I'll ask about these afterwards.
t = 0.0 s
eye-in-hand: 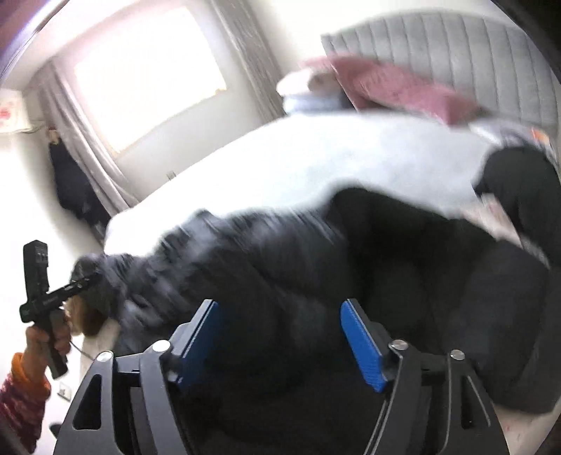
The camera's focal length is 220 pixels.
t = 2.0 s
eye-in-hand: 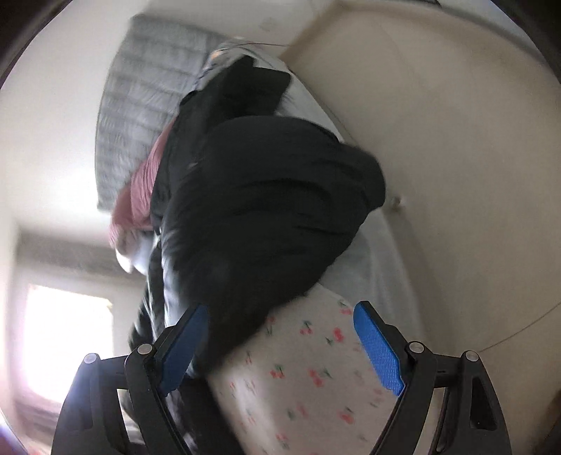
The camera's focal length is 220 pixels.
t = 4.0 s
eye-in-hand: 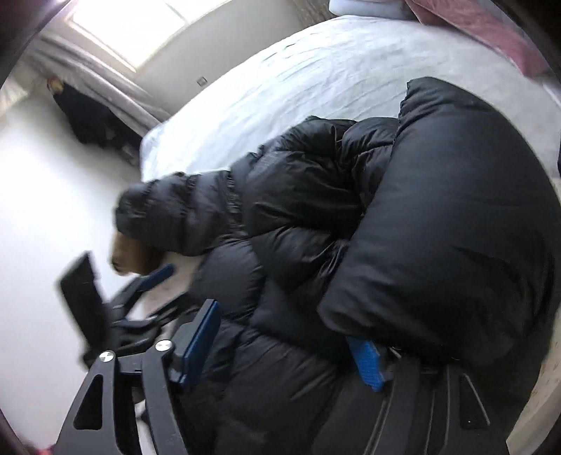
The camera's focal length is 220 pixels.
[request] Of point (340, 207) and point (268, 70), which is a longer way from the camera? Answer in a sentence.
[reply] Depth comparison of point (340, 207) and point (268, 70): the farther is point (268, 70).
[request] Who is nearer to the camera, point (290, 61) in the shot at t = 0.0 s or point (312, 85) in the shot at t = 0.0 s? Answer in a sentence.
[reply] Of point (290, 61) in the shot at t = 0.0 s and point (312, 85) in the shot at t = 0.0 s, the camera is closer to point (312, 85) in the shot at t = 0.0 s.
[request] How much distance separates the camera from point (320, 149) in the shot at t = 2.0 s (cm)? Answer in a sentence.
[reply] Along the camera's viewing axis, point (320, 149) in the shot at t = 2.0 s is 18.6 cm out.
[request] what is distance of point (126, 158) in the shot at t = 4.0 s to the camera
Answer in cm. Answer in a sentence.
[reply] The image puts point (126, 158) in the shot at t = 4.0 s at a depth of 147.2 cm.
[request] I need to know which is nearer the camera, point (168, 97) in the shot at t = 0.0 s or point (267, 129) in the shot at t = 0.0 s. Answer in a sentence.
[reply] Out of point (168, 97) in the shot at t = 0.0 s and point (267, 129) in the shot at t = 0.0 s, closest to the camera is point (267, 129) in the shot at t = 0.0 s.
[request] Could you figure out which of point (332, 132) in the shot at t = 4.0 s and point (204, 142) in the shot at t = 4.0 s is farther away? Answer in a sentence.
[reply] Between point (332, 132) in the shot at t = 4.0 s and point (204, 142) in the shot at t = 4.0 s, the object deeper in the scene is point (204, 142) in the shot at t = 4.0 s.
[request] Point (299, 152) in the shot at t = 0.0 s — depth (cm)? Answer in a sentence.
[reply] The z-distance from the camera to point (299, 152) in the shot at t = 0.0 s is 79.1 cm.
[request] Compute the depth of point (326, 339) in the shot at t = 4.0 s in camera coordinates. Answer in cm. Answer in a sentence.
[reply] From the look of it, point (326, 339) in the shot at t = 4.0 s is 22.5 cm from the camera.
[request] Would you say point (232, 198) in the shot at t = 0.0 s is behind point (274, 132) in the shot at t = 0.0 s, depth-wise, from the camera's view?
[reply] No.
